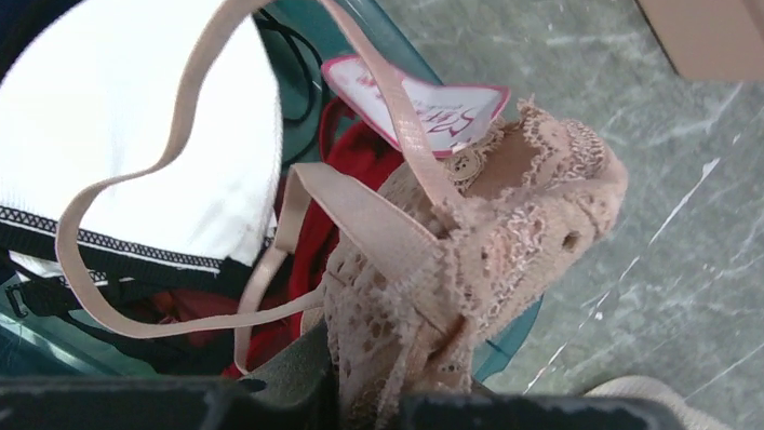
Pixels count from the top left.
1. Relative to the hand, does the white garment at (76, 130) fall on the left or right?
left
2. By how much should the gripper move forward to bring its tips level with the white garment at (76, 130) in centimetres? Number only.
8.2
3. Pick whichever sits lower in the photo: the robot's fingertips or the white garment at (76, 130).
the robot's fingertips
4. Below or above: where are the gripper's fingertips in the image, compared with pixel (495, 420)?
above
